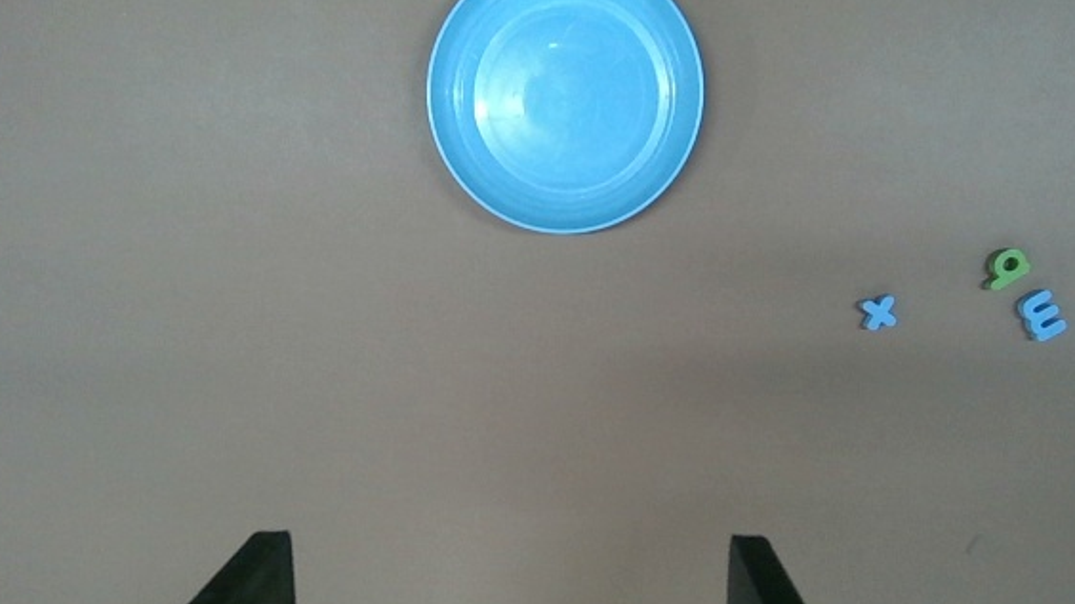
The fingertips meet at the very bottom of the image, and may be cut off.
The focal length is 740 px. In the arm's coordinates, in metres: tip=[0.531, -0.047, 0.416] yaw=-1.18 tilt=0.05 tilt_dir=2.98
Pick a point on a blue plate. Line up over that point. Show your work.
Blue plate: at (567, 92)
Spot straight below the gripper: (559, 306)
Gap right in the picture ≈ 0.009 m
Gap up in the picture ≈ 0.159 m
Picture right, in the arm's axes = (cos(yaw), sin(yaw)) = (cos(-1.18), sin(-1.18)) = (0.381, -0.925)
Picture up, in the arm's axes = (-sin(yaw), cos(yaw)) = (0.925, 0.381)
Move = gap right · picture right + gap up · picture up = 0.009 · (0.381, -0.925) + 0.159 · (0.925, 0.381) = (0.151, 0.052) m
Goal = tip + move = (0.531, -0.047) + (0.151, 0.052) = (0.682, 0.005) m
Length of the move = √(0.151² + 0.052²) = 0.160 m
Already lined up (within 0.02 m)? 0.160 ≥ 0.02, so no
